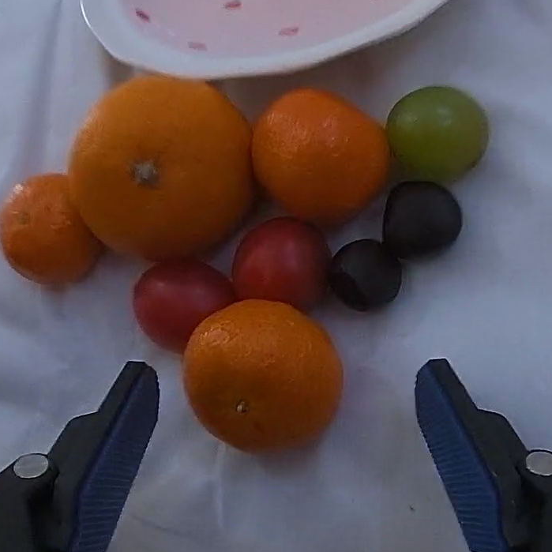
i wonder if the smaller orange at [260, 366] is wider than 10 cm
no
What is the distance between the camera and the tangerine at [159, 155], in centimeters? A rough figure will do. Reply in plain English.
The depth is 13 cm.
How far from the camera would you say the green fruit at [435, 127] is, in centimeters? A rough figure will do. Reply in plain English.
Its depth is about 14 cm.
